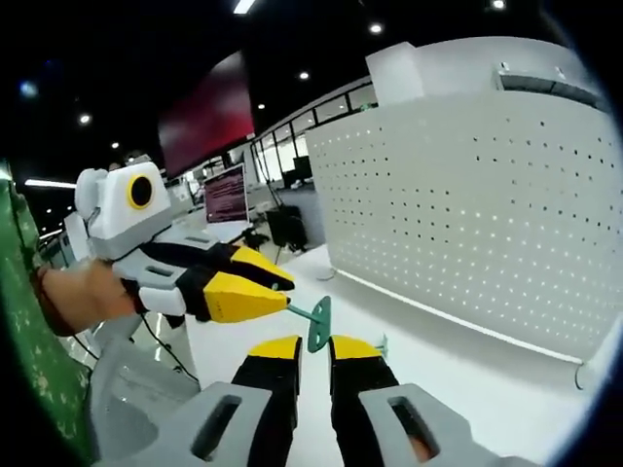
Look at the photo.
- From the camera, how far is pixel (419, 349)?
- 0.272 m.
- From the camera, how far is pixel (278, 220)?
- 2.718 m.
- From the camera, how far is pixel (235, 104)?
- 0.521 m.
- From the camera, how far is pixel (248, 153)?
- 5.662 m.
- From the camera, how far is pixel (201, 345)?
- 0.362 m.
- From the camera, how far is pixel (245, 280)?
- 0.114 m.
